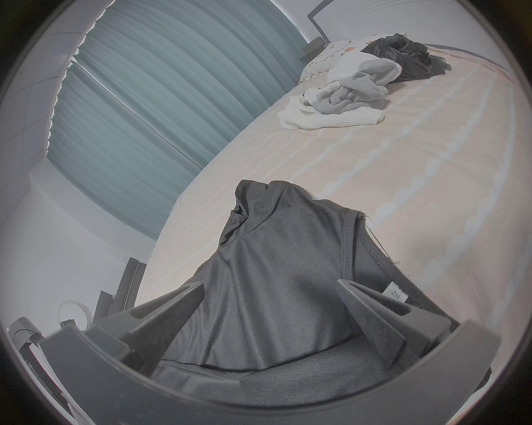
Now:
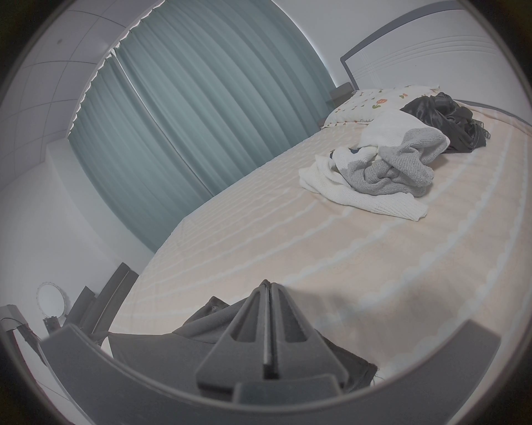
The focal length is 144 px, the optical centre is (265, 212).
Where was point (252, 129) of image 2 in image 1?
[230, 96]
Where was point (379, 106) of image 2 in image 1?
[346, 53]
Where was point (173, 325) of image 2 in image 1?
[191, 269]
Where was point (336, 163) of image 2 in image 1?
[308, 99]
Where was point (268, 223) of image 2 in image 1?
[258, 162]
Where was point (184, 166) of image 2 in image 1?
[169, 147]
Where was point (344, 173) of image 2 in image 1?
[314, 104]
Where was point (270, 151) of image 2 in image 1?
[251, 114]
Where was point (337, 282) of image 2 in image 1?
[319, 173]
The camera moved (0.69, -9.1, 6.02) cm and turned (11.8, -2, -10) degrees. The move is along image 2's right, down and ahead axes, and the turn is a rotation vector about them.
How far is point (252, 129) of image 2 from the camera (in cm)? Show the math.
In image 1: (230, 96)
Lens distortion: too large to triangulate
Estimated depth ≈ 127.7 cm
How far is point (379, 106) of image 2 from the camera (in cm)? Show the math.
In image 1: (346, 53)
Lens distortion: too large to triangulate
Estimated depth ≈ 40.6 cm
